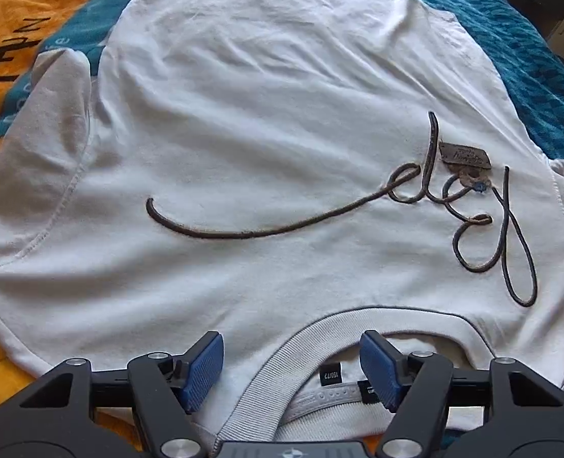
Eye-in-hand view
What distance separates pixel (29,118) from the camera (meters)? 0.197 m
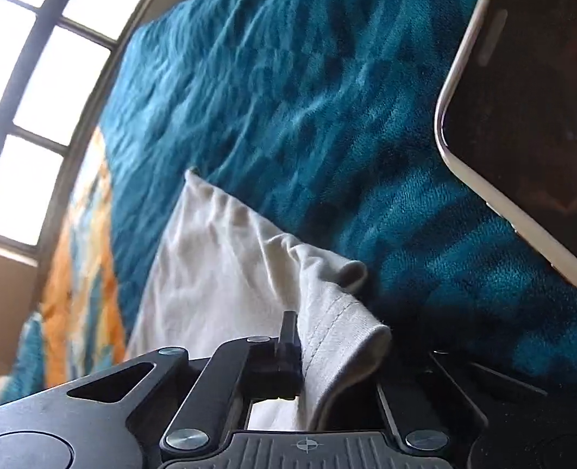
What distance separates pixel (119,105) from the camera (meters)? 1.182 m
